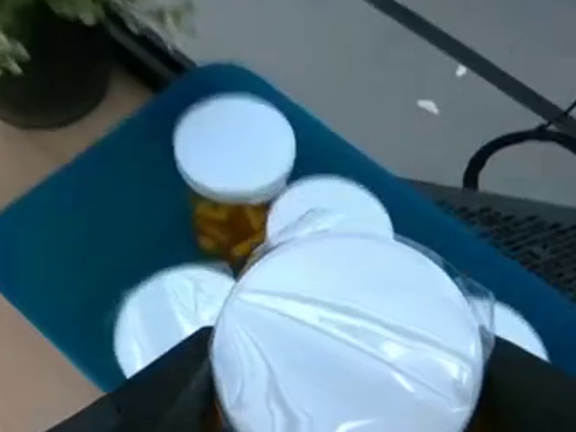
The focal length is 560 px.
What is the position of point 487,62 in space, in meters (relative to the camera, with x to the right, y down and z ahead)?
(0.550, -0.422, 1.565)

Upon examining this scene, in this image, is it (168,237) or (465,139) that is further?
(465,139)

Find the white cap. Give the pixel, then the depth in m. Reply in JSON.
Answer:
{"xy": [242, 390], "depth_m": 0.085}

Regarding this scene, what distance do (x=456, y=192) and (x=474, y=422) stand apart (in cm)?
57.0

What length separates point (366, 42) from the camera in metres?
1.559

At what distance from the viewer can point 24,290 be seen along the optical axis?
19.7 centimetres

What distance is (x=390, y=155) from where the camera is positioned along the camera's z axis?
54.00 inches

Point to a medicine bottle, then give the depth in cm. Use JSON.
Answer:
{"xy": [350, 367], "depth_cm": 8.4}

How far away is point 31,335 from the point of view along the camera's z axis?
9.13 inches

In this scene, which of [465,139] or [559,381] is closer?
[559,381]

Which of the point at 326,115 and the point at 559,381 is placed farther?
the point at 326,115

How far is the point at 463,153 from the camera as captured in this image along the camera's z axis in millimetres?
1395

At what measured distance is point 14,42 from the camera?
6.41 inches

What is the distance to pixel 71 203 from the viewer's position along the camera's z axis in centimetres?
20.8

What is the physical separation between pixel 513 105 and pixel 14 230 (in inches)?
59.17

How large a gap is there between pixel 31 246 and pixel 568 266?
0.564 meters

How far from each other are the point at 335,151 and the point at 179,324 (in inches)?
3.59

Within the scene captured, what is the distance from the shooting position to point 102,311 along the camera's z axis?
0.239 m

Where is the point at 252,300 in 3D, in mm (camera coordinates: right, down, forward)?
(-6, 14, 91)
